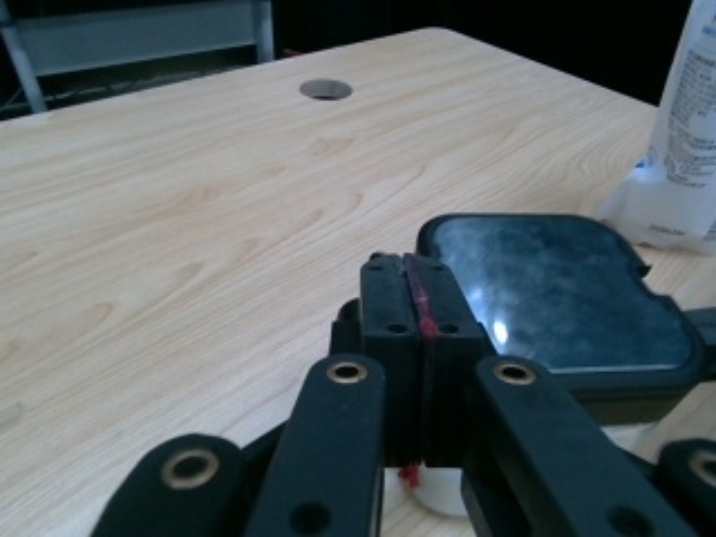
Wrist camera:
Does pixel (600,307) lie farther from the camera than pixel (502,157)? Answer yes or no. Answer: No.
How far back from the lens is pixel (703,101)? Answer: About 244 mm.
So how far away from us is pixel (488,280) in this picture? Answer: About 149 mm from the camera.
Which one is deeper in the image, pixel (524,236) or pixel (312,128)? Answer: Pixel (312,128) lies farther out.
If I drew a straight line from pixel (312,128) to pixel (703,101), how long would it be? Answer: About 260 mm apart.
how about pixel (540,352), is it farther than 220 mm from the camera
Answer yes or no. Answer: No.
